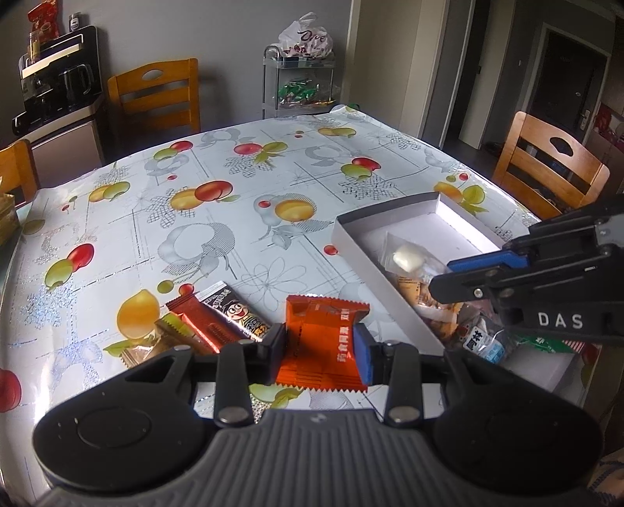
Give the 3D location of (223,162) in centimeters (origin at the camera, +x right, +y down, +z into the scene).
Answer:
(-17.1, -18.2, 49.4)

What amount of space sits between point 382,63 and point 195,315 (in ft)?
7.478

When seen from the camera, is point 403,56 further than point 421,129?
No

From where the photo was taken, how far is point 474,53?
2.126 metres

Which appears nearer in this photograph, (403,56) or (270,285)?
(270,285)

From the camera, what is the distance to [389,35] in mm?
1639

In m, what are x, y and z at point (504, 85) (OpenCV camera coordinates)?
(2.174, -2.029, 2.356)

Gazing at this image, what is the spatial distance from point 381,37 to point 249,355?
2.308m

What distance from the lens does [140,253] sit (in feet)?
1.050

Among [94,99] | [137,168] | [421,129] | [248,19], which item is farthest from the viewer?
[421,129]

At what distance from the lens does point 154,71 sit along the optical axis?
94.6 centimetres

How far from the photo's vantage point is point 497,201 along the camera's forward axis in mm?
440

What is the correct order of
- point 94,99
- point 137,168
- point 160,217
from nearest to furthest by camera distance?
point 160,217
point 137,168
point 94,99

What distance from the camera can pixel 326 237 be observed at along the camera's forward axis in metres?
0.365

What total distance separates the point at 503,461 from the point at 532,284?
0.269ft

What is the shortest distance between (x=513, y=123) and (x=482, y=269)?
3.488 feet

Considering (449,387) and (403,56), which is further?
(403,56)

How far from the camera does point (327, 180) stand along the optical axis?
46.6 centimetres

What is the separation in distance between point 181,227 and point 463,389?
0.378m

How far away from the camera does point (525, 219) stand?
40.4 centimetres

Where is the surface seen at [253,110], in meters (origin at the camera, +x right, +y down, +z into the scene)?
(-0.346, -0.822, 1.415)

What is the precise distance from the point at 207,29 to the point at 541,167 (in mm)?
1549

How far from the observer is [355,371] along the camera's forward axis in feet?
0.471
